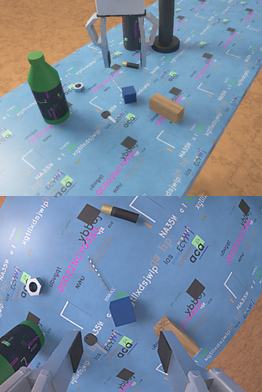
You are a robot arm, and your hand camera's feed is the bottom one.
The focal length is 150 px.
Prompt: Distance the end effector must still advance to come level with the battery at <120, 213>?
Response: 9 centimetres

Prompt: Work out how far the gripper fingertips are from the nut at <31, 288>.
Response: 17 centimetres

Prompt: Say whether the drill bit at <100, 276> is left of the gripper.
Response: Yes

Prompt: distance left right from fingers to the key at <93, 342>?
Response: Left by 4 centimetres

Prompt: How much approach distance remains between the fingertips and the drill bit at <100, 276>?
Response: 10 centimetres

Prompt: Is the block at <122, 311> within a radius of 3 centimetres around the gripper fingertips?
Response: No

